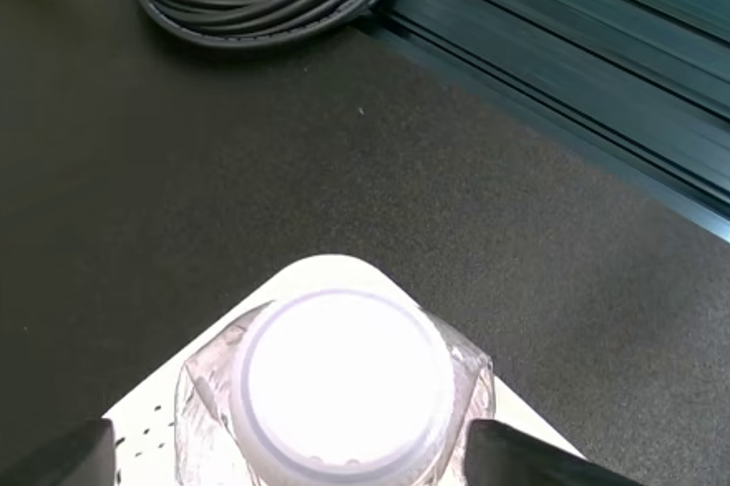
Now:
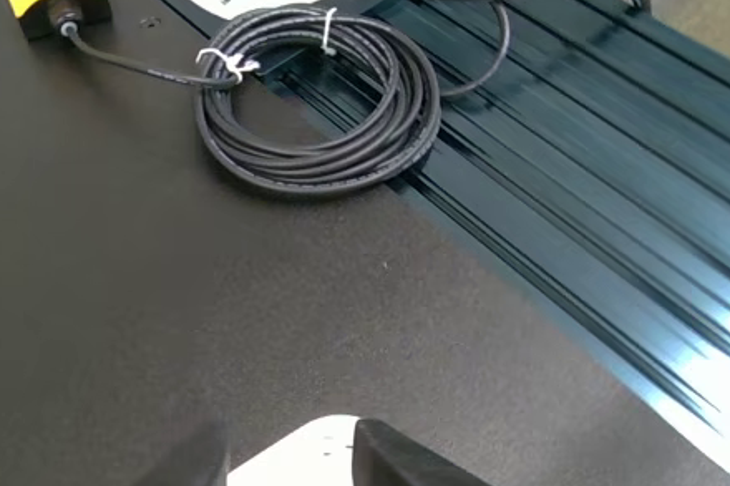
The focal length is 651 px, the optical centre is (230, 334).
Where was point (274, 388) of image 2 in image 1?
[250, 260]
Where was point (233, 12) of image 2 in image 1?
out of view
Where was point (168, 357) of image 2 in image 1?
[128, 244]
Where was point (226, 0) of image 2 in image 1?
out of view
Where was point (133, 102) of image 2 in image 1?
out of view
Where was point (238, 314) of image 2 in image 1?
[201, 187]
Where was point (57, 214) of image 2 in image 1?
out of view
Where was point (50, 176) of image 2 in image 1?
out of view
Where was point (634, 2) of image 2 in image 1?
out of view
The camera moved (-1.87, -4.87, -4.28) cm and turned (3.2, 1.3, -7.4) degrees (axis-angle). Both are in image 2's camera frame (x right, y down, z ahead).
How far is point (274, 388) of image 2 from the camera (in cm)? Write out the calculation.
Match in image 1: (250, 260)
Lens distortion: small
Without the rotation = (250, 260) rotated by (-3.2, -1.3, 7.4) degrees = (242, 299)
Shift in y = 299 − 388 = -89 px
Pixels from centre = 299 − 334 = -35 px
Depth = (focal length × move down − pixels from centre × move ahead) / shift = (651 × (-4.87) − (-35) × (-4.28)) / (-89) = (-3170.37 − 149.8) / (-89) = -3320.17 / (-89) = 37.3 cm
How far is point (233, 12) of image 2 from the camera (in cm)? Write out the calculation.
Match in image 1: out of view, so can't triangulate
Depth by eye ≈ 50.2 cm
